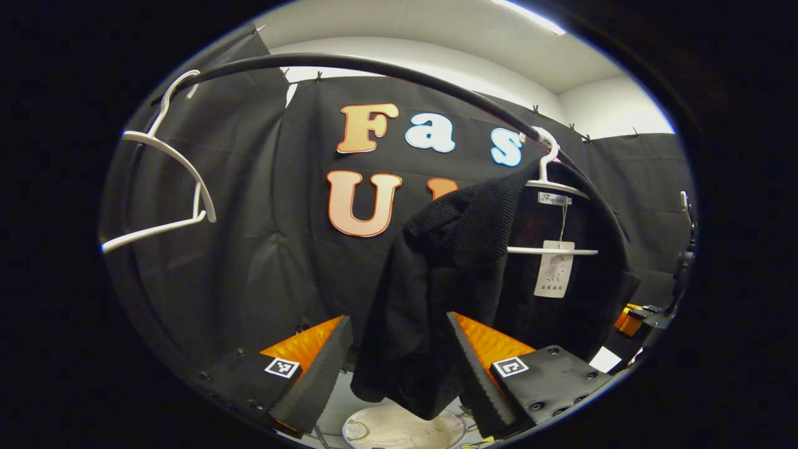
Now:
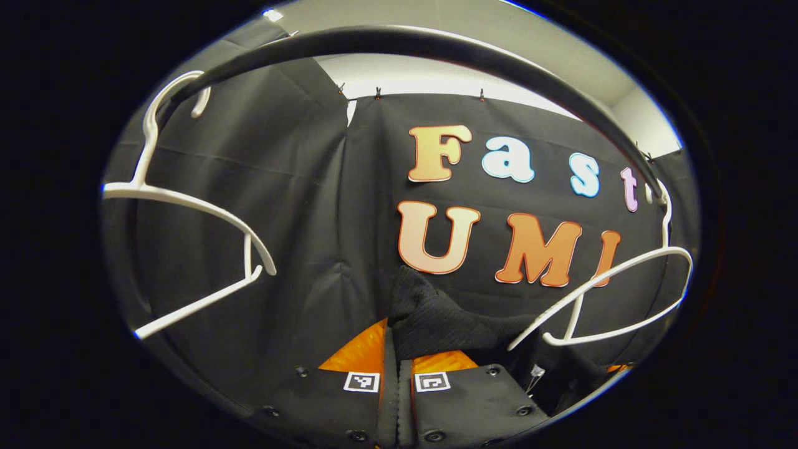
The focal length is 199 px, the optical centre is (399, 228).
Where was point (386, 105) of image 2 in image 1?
[323, 88]
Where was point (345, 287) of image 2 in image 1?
[282, 258]
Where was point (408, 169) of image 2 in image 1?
[337, 143]
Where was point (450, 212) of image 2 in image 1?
[374, 178]
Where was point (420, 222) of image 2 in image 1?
[347, 189]
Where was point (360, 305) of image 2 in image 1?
[299, 275]
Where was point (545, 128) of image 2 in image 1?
[470, 106]
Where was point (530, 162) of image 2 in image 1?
[452, 135]
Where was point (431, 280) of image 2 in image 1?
[361, 243]
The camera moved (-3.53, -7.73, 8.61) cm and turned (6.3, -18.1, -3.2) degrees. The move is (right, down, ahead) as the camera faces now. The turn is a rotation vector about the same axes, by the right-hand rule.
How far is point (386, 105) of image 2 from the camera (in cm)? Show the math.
Same point in image 1: (323, 88)
Lens distortion: too large to triangulate
Estimated depth ≈ 100.2 cm
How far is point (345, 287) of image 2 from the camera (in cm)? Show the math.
Same point in image 1: (282, 258)
Lens distortion: too large to triangulate
Estimated depth ≈ 95.8 cm
